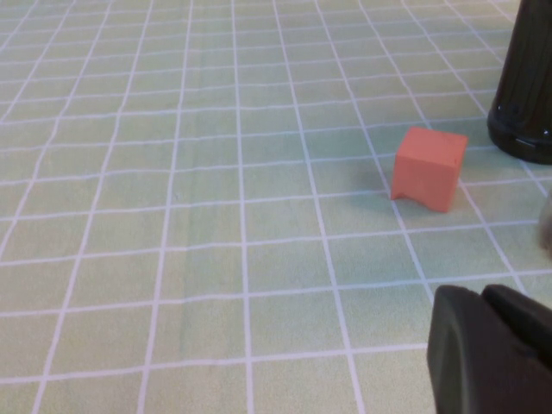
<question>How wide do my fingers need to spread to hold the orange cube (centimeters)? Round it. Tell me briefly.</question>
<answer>The real-world width of the orange cube is close to 4 cm.</answer>
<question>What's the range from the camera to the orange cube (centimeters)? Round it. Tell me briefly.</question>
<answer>Measured from the camera, the orange cube is 30 cm away.</answer>
